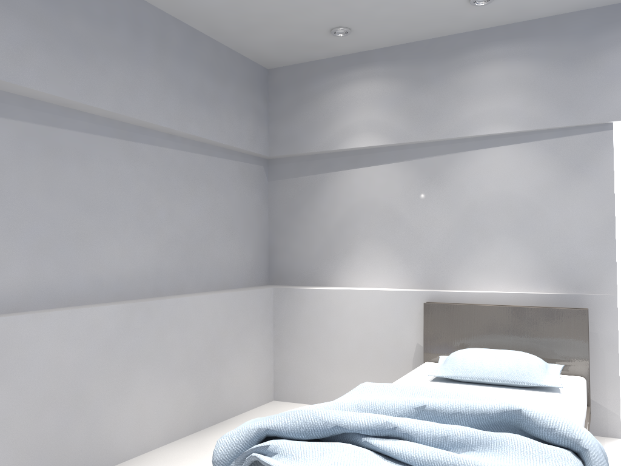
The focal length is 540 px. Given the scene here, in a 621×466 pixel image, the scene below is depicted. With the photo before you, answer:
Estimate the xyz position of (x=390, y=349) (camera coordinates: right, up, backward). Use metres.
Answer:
(0.59, -0.86, -3.95)

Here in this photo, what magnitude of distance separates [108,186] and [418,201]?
2.18 meters

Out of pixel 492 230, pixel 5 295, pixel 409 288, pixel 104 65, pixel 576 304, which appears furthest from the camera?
pixel 409 288

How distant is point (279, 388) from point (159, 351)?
4.25 ft

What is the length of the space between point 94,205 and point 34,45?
904 mm

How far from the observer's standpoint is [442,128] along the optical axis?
391 centimetres

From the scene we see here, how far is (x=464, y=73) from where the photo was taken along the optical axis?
384cm

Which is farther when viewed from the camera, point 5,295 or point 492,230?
point 492,230

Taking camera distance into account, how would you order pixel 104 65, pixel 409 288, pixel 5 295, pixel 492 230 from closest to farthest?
pixel 5 295 < pixel 104 65 < pixel 492 230 < pixel 409 288

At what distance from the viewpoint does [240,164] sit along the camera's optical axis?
436cm

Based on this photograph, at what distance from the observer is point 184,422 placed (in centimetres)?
348

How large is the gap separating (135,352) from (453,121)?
104 inches

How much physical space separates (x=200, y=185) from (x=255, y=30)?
116 centimetres

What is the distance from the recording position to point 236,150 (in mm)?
4277

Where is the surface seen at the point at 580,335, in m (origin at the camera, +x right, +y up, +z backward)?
(1.65, -0.63, -3.30)

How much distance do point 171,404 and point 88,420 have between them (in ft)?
1.95

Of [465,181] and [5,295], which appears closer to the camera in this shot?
[5,295]

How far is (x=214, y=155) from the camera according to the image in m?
4.08

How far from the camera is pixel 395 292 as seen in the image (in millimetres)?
3950

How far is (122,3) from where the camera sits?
3.16 m

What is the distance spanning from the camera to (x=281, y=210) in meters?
4.64

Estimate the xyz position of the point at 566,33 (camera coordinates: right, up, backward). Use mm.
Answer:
(1687, 1315, -3550)

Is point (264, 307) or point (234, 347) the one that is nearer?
point (234, 347)
